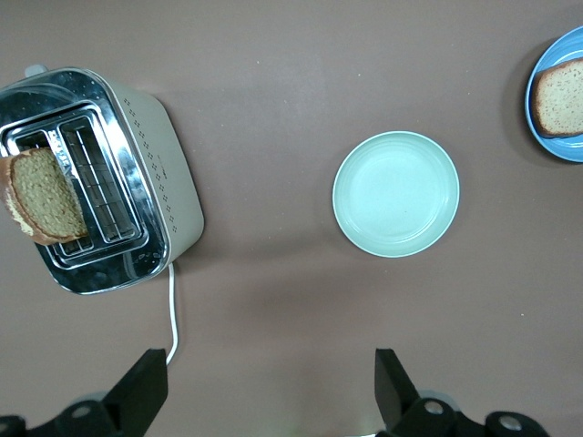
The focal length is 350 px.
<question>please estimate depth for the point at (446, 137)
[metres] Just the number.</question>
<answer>0.559</answer>
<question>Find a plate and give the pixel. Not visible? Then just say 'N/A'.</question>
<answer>(567, 148)</answer>
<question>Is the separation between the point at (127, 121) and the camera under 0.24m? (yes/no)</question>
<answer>No</answer>
